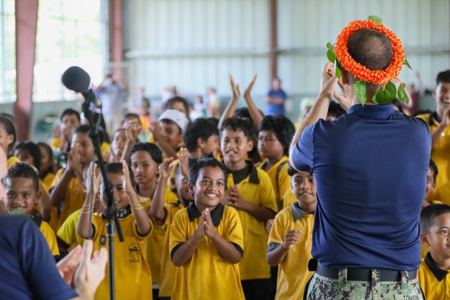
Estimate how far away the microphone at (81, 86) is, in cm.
268.2
